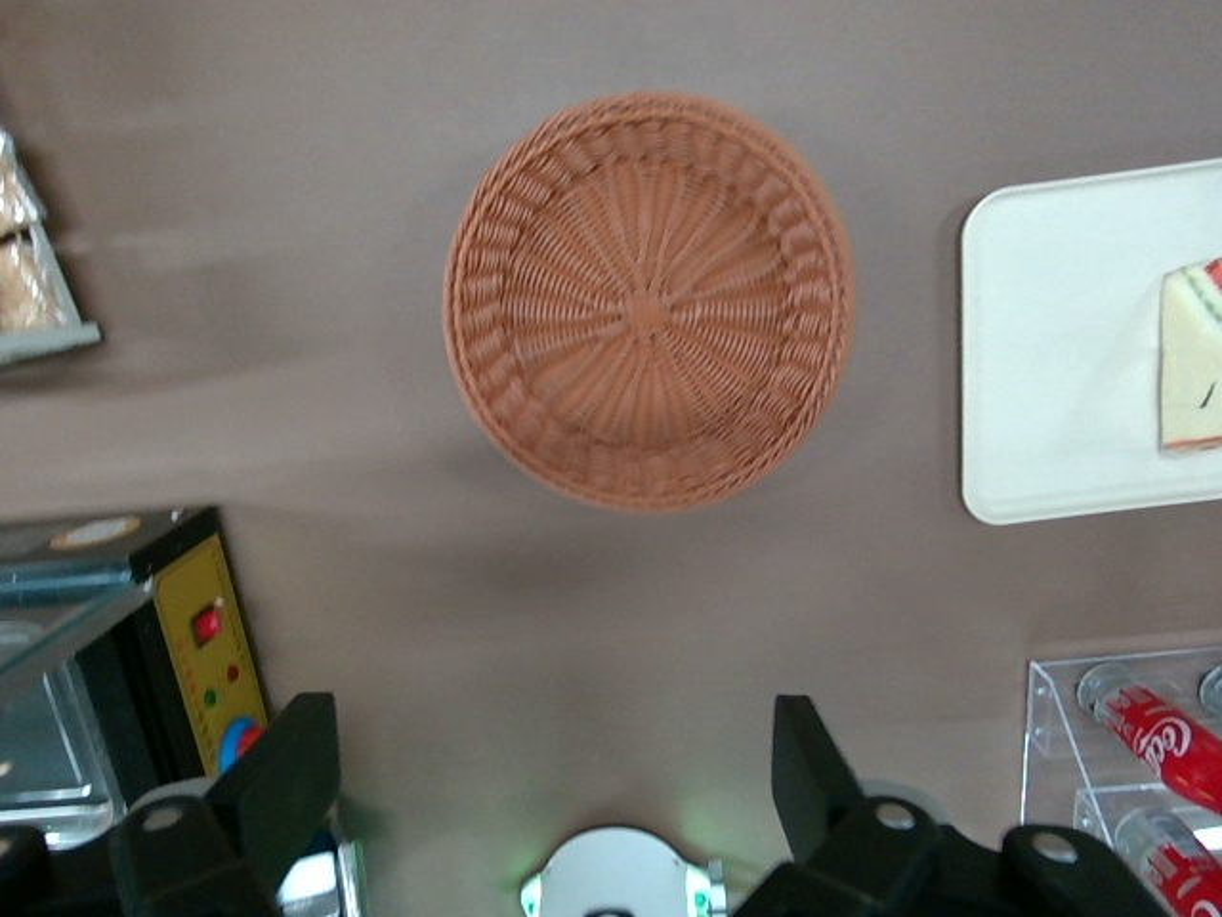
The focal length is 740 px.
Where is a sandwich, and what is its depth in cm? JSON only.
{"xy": [1192, 358], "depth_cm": 58.0}
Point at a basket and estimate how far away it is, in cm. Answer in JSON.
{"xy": [650, 300], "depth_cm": 56.7}
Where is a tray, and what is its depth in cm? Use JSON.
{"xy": [1051, 342], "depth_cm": 58.0}
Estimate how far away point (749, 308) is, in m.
0.57
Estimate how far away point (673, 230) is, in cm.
55.2
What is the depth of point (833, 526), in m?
0.63
